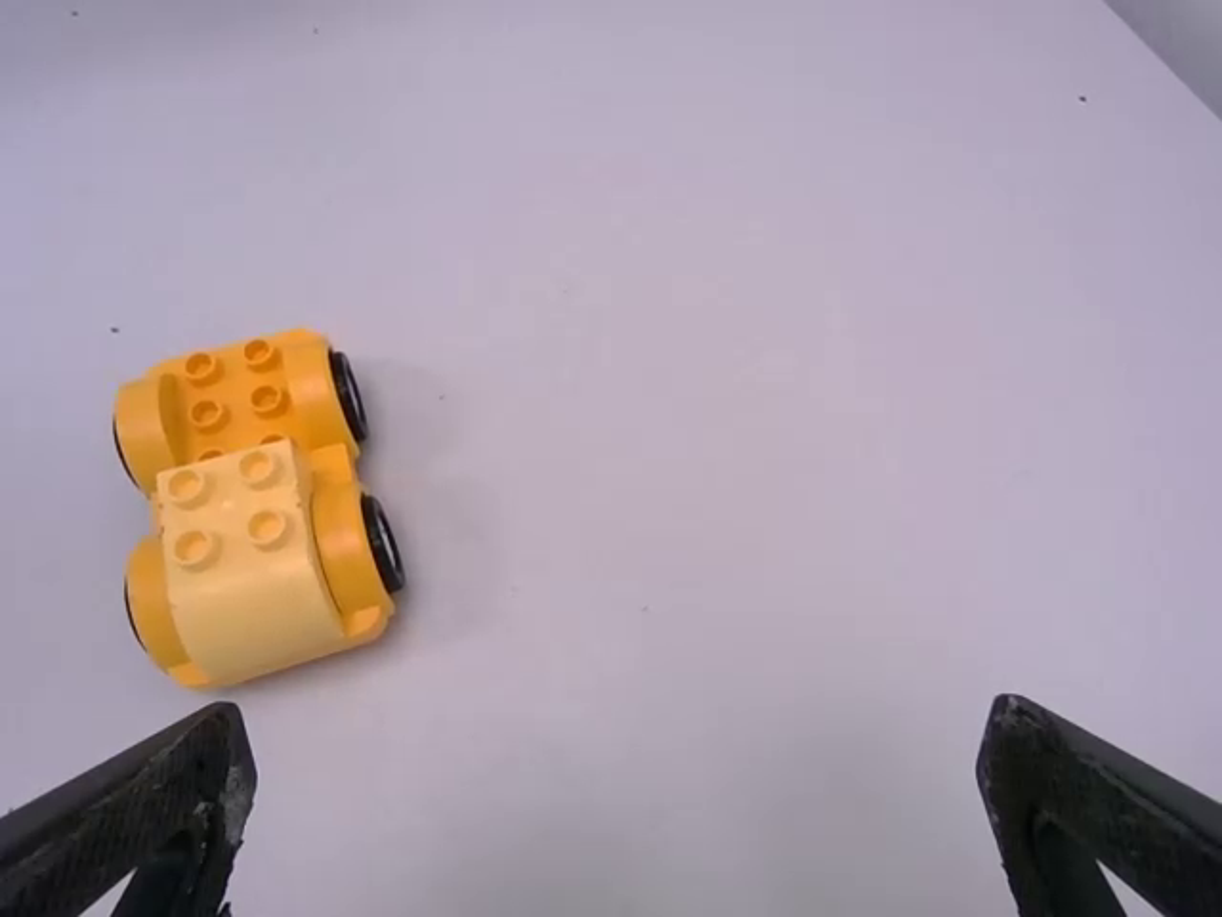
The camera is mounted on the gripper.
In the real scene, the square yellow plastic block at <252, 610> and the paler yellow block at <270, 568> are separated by 0.4in, point to point.
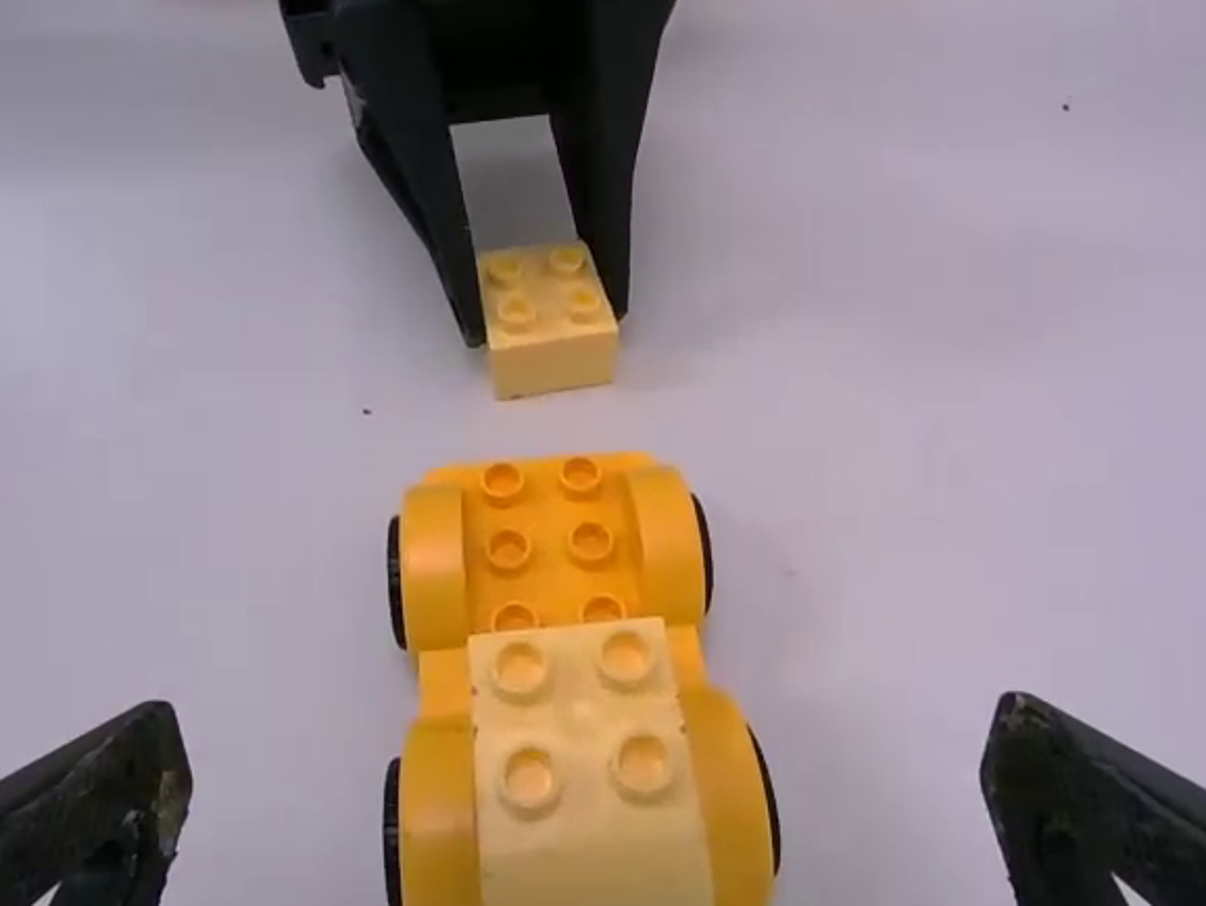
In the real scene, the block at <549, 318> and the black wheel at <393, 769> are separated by 4.4in, point to point.
